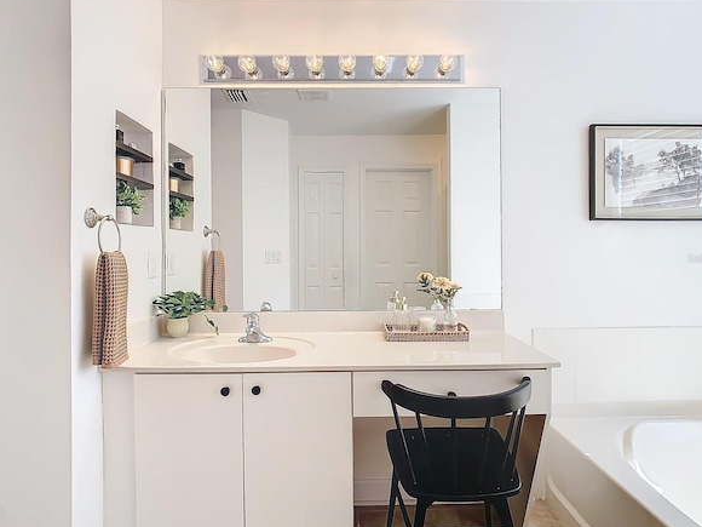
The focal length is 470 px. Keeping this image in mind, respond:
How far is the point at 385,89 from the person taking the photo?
205 cm

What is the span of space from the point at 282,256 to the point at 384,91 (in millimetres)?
849

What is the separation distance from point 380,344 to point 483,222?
725 millimetres

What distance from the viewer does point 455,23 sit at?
2.06 m

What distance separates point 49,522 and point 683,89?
116 inches

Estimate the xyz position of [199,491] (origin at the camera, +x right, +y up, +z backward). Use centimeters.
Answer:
(-50, -74, -153)

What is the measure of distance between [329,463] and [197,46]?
1789 mm

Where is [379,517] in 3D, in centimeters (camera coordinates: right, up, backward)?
(12, -107, -199)

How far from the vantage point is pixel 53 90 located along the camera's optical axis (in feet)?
4.41

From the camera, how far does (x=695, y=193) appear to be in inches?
83.9

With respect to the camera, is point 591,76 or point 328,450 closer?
point 328,450

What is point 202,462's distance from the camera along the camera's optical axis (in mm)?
1530

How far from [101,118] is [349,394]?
3.98 feet

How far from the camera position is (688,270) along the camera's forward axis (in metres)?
2.16

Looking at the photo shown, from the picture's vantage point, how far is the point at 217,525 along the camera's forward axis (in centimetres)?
154

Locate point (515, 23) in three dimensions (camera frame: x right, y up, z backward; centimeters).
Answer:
(73, 107, -207)

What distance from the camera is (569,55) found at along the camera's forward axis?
2086 millimetres

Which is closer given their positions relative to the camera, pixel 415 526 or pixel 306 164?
pixel 415 526

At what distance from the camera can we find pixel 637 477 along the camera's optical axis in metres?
1.59

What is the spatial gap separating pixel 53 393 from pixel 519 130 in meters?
2.03

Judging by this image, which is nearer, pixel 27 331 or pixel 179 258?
pixel 27 331
